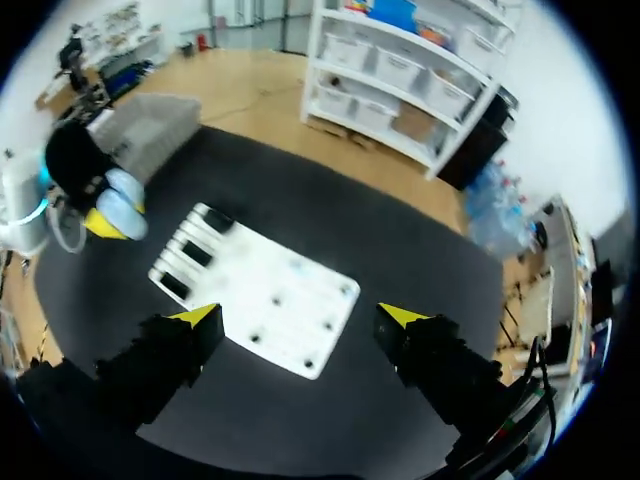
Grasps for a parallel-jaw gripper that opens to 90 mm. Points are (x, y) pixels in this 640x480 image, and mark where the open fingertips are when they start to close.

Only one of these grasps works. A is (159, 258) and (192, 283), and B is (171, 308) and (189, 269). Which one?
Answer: B

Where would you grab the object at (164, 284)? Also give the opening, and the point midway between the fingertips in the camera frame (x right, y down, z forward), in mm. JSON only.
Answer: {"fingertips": [[170, 298], [184, 275]], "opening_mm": 42, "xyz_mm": [-191, 79, 263]}

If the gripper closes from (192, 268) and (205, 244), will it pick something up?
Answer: Yes

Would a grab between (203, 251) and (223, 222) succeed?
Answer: No

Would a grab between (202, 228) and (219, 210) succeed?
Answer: Yes

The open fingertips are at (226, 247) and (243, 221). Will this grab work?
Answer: No

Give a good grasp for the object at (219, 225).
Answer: [[211, 237], [228, 213]]

